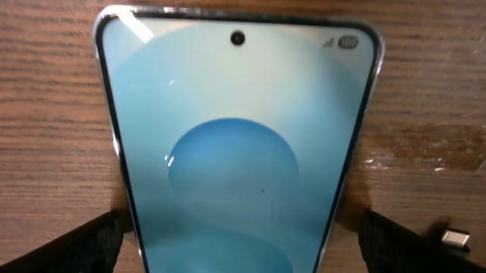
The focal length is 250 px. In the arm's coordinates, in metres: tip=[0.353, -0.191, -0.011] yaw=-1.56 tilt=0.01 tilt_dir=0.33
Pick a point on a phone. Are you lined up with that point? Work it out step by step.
Phone: at (238, 88)
Where the gripper would land: (241, 224)
Offset right in the picture ≈ -0.001 m
Offset up in the picture ≈ 0.054 m
Picture right, in the arm's axes = (cos(yaw), sin(yaw)) = (cos(-1.56), sin(-1.56)) = (0.011, -1.000)
Picture up, in the arm's axes = (-sin(yaw), cos(yaw)) = (1.000, 0.011)
Move = offset right × picture right + offset up × picture up = -0.001 × (0.011, -1.000) + 0.054 × (1.000, 0.011) = (0.054, 0.002) m
New position = tip + move = (0.353, -0.191) + (0.054, 0.002) = (0.407, -0.189) m
Distance to move = √(0.054² + 0.002²) = 0.054 m
Lined up (within 0.02 m)? 0.054 ≥ 0.02, so no
